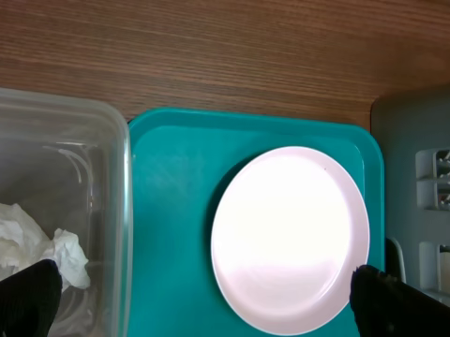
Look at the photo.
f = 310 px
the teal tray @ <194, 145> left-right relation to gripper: Left.
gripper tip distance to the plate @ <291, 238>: 9.8 inches.
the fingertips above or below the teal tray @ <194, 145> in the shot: Below.
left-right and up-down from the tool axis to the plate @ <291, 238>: Right 3.5 inches and down 5.4 inches.
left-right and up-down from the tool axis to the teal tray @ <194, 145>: Left 0.5 inches and down 1.5 inches.
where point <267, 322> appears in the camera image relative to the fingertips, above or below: Below.
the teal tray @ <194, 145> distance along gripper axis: 8.1 inches.
